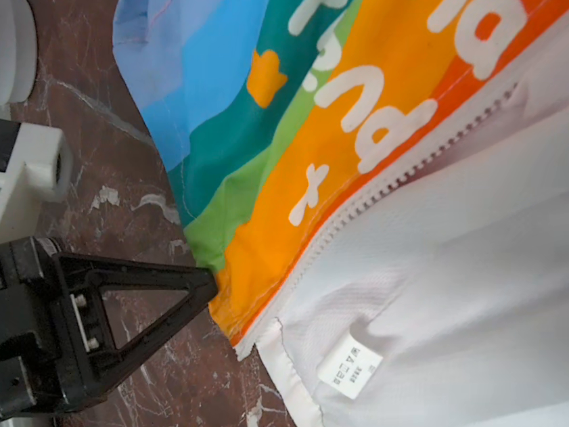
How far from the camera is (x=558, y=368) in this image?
0.398 feet

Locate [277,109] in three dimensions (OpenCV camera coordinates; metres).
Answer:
(-0.003, -0.039, 0.196)

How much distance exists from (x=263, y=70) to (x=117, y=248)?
21.9 centimetres

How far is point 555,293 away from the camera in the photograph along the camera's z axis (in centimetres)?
11.6

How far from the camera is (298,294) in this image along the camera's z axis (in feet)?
0.656

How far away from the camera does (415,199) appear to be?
143 mm

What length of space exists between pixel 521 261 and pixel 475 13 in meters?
0.072

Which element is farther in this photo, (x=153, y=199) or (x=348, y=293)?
(x=153, y=199)

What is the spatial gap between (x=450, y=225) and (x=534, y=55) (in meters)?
0.049

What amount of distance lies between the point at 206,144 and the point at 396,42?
0.105m

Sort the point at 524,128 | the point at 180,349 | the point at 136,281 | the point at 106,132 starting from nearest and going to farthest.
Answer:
the point at 524,128, the point at 136,281, the point at 180,349, the point at 106,132

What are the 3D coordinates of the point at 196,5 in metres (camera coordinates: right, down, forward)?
(-0.039, -0.085, 0.215)

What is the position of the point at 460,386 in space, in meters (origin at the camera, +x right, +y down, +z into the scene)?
(0.058, 0.053, 0.143)

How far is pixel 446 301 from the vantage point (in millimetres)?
142

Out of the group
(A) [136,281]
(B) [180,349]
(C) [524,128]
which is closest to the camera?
(C) [524,128]

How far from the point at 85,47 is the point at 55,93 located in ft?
0.234

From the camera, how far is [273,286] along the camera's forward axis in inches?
8.47

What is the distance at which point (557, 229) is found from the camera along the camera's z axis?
4.49 inches

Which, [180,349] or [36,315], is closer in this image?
[36,315]

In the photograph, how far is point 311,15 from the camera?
0.555 feet

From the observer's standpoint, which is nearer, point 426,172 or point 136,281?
point 426,172

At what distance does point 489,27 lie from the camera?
0.141 meters

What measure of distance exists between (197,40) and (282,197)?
3.05 inches
